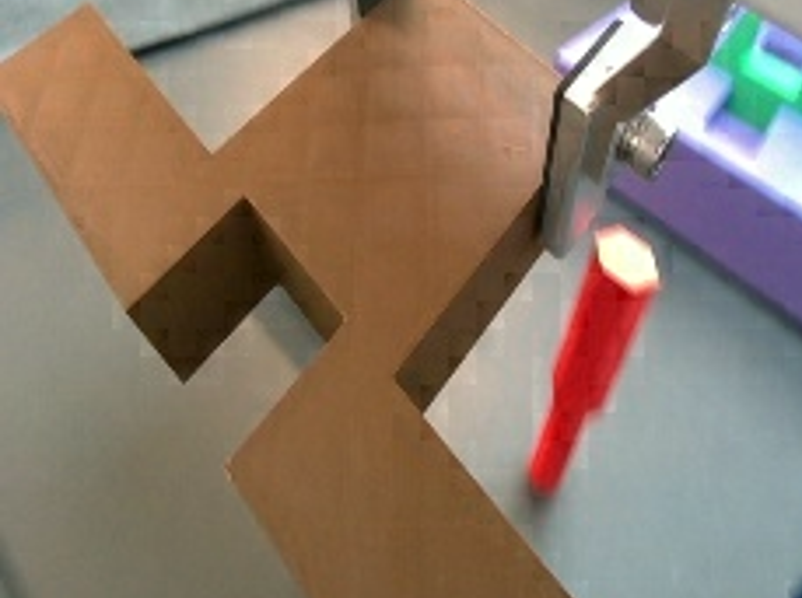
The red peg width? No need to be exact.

22 mm

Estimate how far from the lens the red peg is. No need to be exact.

195 mm

